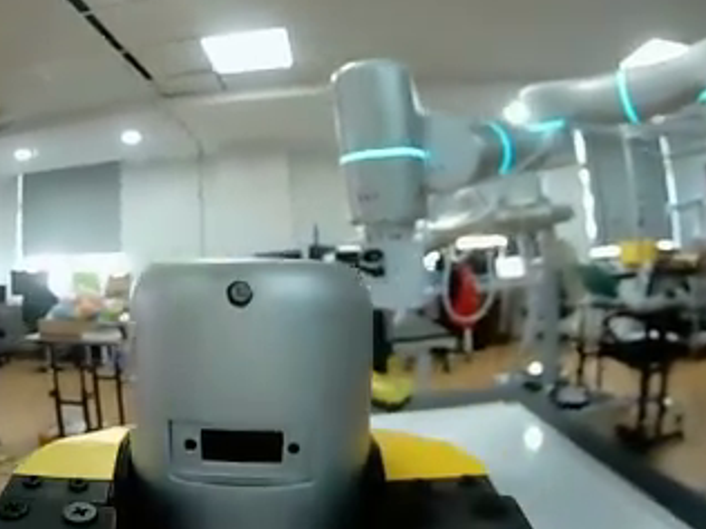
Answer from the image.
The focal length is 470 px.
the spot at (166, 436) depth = 0.08 m.
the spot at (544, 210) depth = 2.07 m.
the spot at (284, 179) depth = 5.09 m.
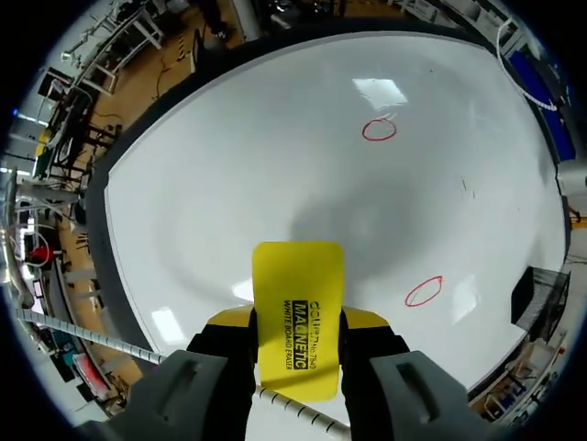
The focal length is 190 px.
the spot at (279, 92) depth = 0.17 m.
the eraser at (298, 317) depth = 0.09 m.
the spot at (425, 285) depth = 0.15 m.
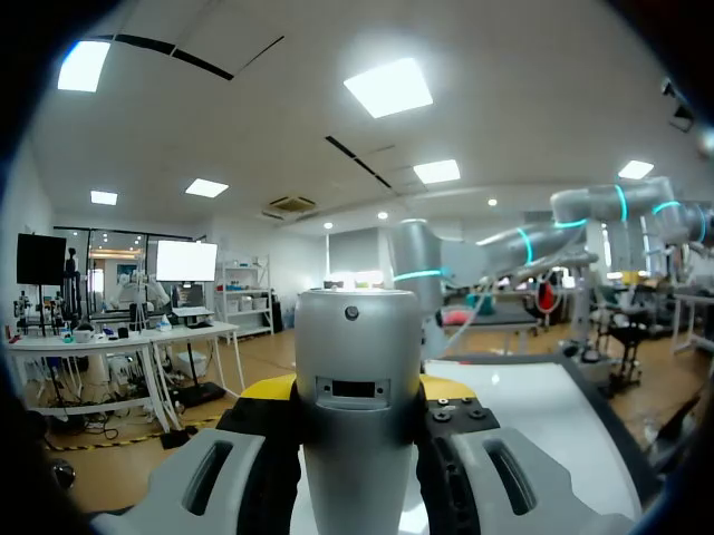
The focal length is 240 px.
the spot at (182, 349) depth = 2.86 m.
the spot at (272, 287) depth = 5.20 m.
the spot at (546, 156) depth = 2.20 m.
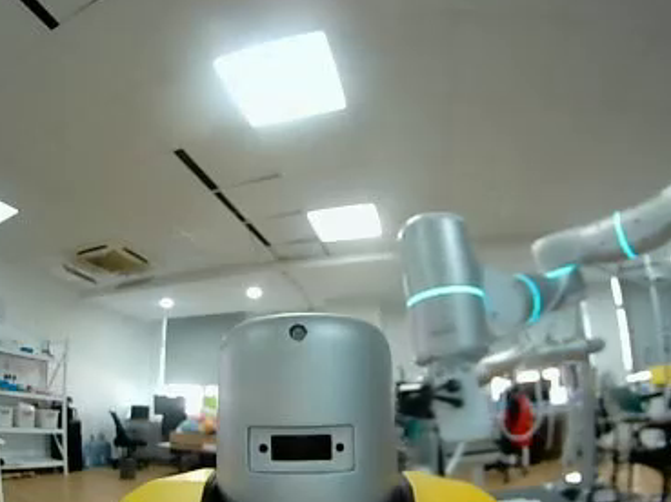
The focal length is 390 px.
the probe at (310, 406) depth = 0.08 m.
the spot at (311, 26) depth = 1.72 m.
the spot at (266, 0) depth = 1.55 m.
